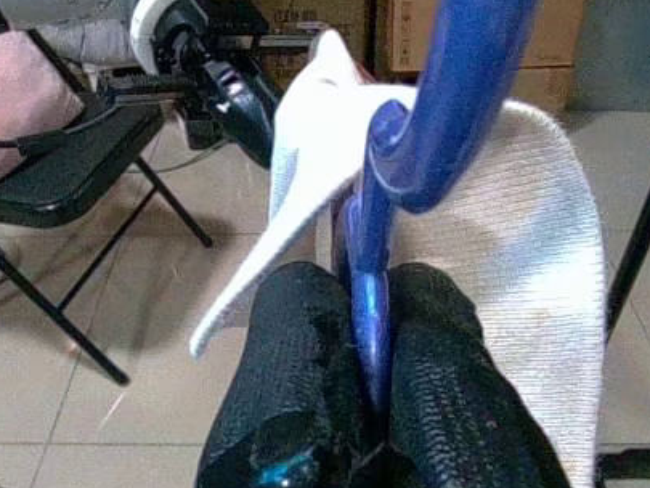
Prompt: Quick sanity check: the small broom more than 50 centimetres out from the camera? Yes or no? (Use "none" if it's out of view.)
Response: none

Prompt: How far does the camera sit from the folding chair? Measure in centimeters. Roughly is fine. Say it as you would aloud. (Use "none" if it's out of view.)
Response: Ninety-five centimetres

